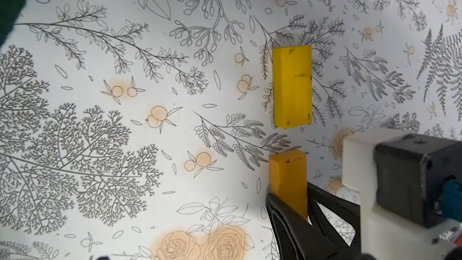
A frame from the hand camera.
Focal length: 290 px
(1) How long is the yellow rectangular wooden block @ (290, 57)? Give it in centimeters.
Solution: 5.8 centimeters
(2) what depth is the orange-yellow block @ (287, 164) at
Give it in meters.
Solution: 0.233 meters
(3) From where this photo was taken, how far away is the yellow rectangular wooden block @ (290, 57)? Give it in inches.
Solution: 8.7 inches
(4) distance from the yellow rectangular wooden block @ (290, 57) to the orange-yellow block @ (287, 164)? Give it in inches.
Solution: 3.1 inches
